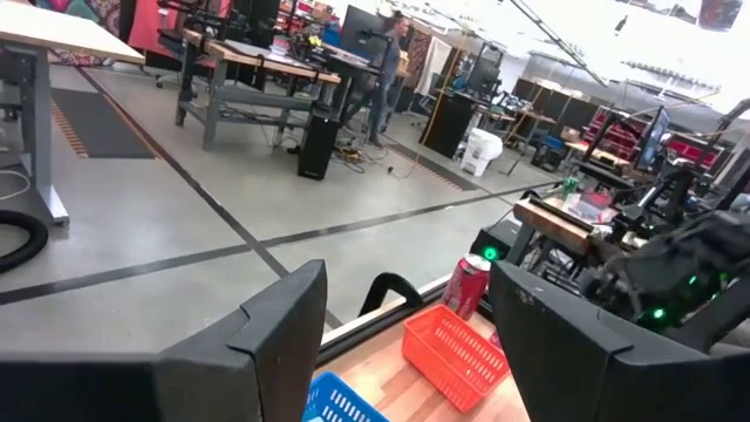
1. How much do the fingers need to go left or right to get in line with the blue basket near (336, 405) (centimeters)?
left 5.8
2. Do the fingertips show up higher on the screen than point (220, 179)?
no
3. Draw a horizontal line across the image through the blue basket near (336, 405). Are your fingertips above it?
yes
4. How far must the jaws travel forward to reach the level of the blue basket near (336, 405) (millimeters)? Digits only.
237
